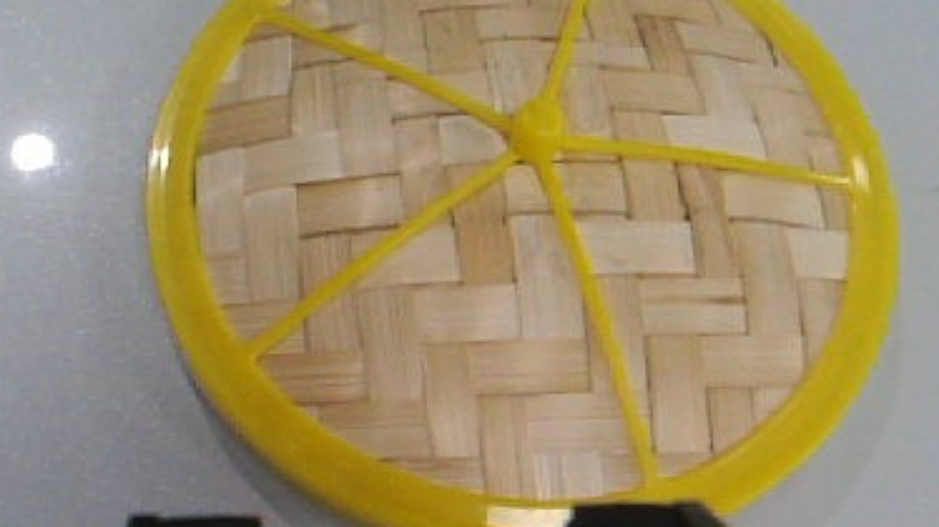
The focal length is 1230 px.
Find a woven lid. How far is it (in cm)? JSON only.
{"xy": [520, 209], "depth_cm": 34.3}
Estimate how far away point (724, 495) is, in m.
0.331
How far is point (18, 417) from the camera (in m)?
0.347
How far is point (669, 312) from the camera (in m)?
0.339
